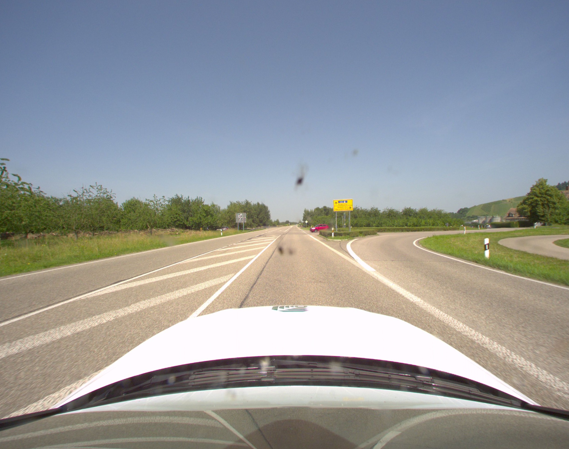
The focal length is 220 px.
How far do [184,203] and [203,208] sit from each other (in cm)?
699

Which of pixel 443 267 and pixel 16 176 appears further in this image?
pixel 16 176

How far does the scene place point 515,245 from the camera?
15.9 metres

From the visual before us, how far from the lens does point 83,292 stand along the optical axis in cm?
517

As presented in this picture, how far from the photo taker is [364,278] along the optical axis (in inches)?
236

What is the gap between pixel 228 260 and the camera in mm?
9569

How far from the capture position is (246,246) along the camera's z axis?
15.6m

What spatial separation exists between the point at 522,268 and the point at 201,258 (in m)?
11.6

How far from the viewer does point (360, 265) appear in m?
7.92

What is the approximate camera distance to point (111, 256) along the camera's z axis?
11.4 m

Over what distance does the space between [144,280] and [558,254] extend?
1959 cm

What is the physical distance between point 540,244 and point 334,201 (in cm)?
1671

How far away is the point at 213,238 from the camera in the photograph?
25.7m

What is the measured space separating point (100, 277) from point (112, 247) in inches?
392

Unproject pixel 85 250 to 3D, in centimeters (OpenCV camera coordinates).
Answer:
(-1129, 143, 1248)

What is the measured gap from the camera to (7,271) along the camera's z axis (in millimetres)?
7529

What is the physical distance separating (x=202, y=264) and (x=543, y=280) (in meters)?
10.4

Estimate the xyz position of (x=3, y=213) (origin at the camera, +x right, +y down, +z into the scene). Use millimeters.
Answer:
(-17992, -685, 14095)

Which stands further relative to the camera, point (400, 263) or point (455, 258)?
point (455, 258)

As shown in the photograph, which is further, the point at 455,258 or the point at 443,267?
the point at 455,258

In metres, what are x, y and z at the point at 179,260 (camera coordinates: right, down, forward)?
(-4.63, 1.58, 9.64)

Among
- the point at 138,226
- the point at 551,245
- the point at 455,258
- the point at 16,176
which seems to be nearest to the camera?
the point at 455,258

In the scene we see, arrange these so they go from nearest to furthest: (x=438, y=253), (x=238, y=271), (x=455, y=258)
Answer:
(x=238, y=271) < (x=455, y=258) < (x=438, y=253)
